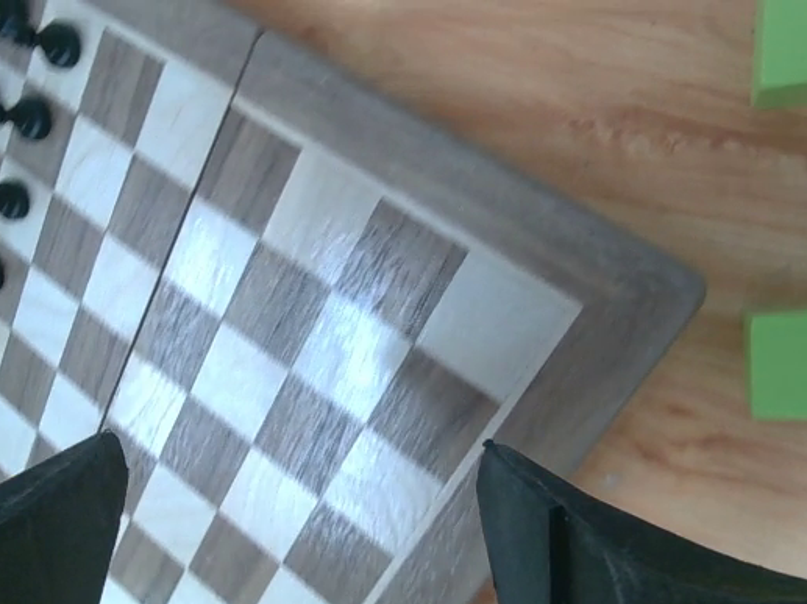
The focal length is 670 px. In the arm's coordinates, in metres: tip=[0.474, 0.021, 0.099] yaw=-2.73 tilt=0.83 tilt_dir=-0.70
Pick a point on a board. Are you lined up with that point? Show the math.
Board: at (306, 300)
Going straight down, the gripper lands at: (390, 405)
Offset right in the image ≈ -0.027 m
Offset up in the image ≈ 0.030 m
Image right, in the arm's axes = (cos(yaw), sin(yaw)) = (cos(-2.73), sin(-2.73)) = (-0.916, -0.400)
Image up, in the arm's axes = (-sin(yaw), cos(yaw)) = (0.400, -0.916)
Move = offset right × image right + offset up × image up = -0.027 × (-0.916, -0.400) + 0.030 × (0.400, -0.916) = (0.037, -0.017) m
Target = tip + move = (0.474, 0.021) + (0.037, -0.017) = (0.511, 0.004) m
Length of the move = √(0.037² + (-0.017)²) = 0.041 m
Lined up (within 0.02 m)? 0.041 ≥ 0.02, so no
